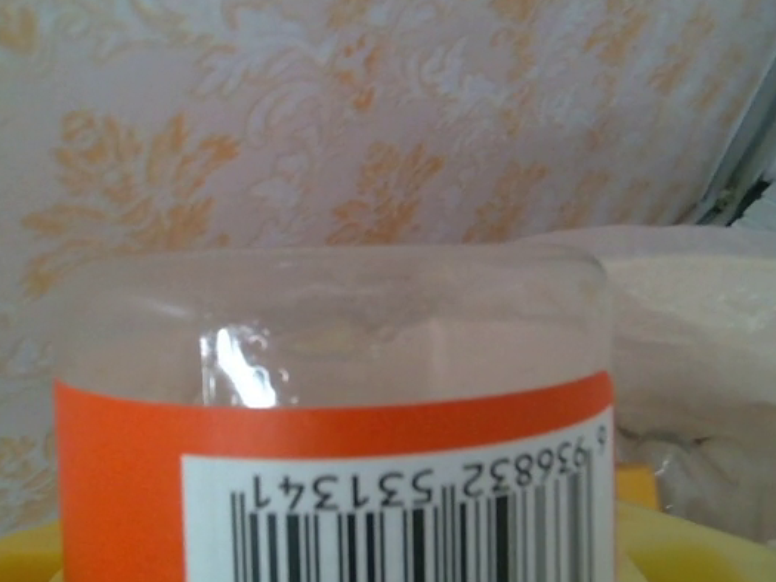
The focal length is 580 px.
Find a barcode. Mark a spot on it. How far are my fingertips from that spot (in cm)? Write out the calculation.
Where the fingertips would meet: at (347, 510), depth ~ 9.4 cm
Barcode: at (460, 570), depth ~ 4.7 cm
Forward = object depth - fingertip depth = 4.7 - 9.4 = -4.7 cm
Right of the fingertips ~ 0.9 cm
Down from the fingertips ~ -1.2 cm
Distance = sqrt(forward**2 + right**2 + down**2) = sqrt((-4.7)**2 + 0.9**2 + (-1.2)**2) = 4.9 cm
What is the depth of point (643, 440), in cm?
21.0
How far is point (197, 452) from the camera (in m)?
0.05
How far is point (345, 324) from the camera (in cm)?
5.1
